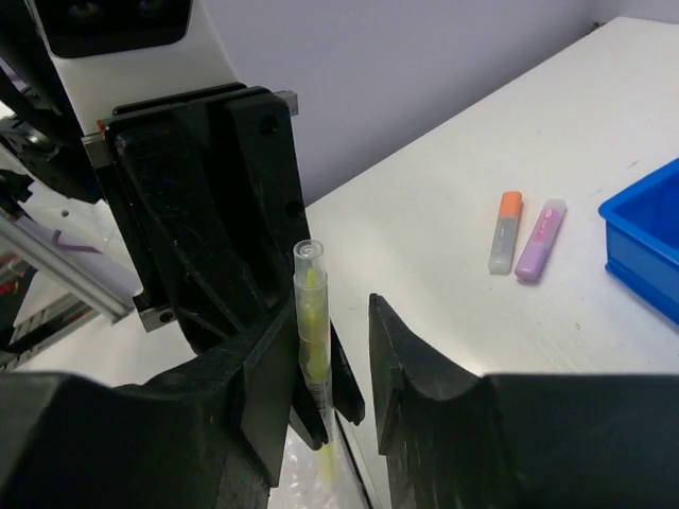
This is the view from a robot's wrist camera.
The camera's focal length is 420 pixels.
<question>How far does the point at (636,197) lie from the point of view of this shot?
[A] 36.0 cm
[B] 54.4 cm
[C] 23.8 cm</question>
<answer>A</answer>
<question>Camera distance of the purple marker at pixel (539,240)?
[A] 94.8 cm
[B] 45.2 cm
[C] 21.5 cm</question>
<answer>B</answer>
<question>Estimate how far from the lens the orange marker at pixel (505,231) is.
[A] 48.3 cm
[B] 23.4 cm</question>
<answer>A</answer>
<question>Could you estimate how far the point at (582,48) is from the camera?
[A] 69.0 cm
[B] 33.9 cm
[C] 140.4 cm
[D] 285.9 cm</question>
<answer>A</answer>
